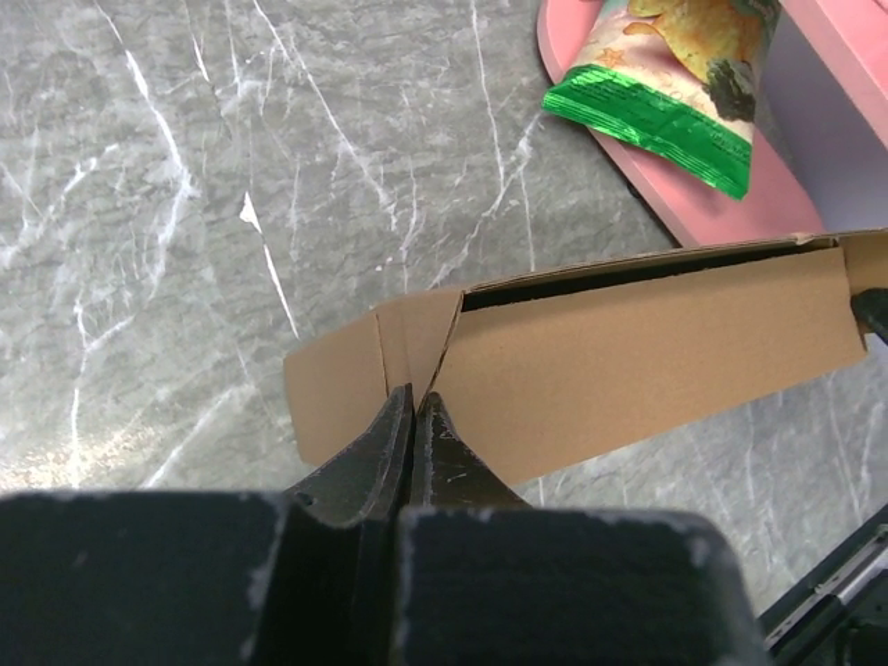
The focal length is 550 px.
Question: Would the green packet at <663, 75> sit on the right once the photo is rotated through 180 degrees?
Answer: No.

Question: With col = int(2 * x / width), which index would the green packet at <663, 75> get, column 0 or column 1?
Answer: Column 1.

